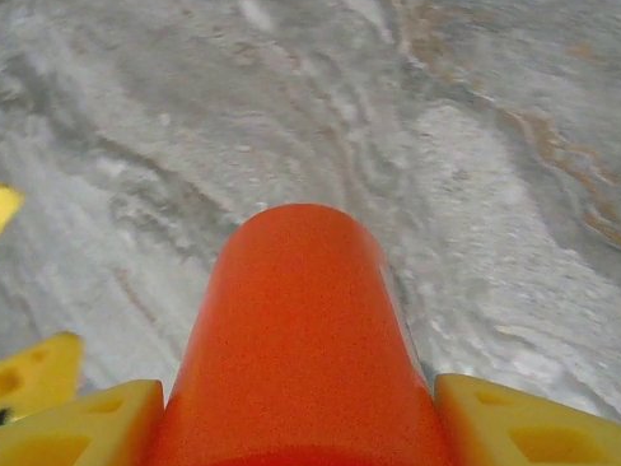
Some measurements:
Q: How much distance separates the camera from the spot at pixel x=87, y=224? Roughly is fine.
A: 46 cm
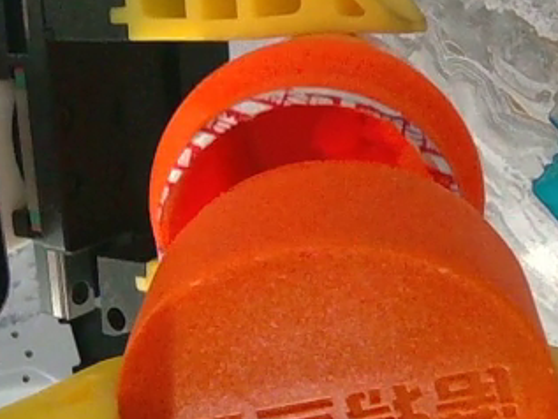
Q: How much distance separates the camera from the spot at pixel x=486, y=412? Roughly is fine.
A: 8 cm
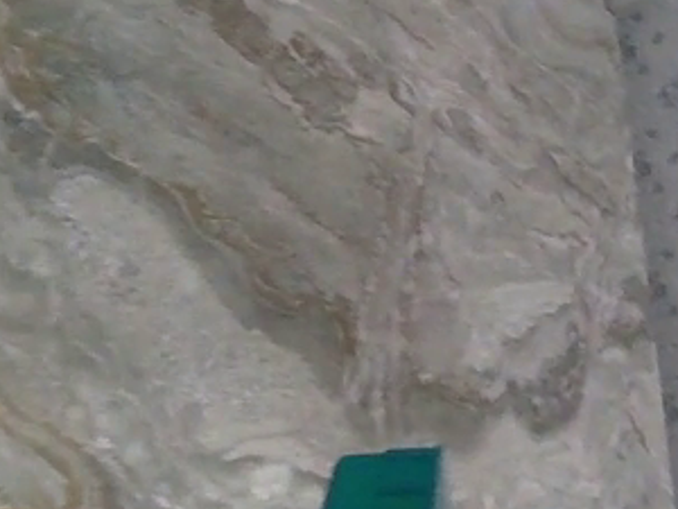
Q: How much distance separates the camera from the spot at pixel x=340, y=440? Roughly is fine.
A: 42 cm
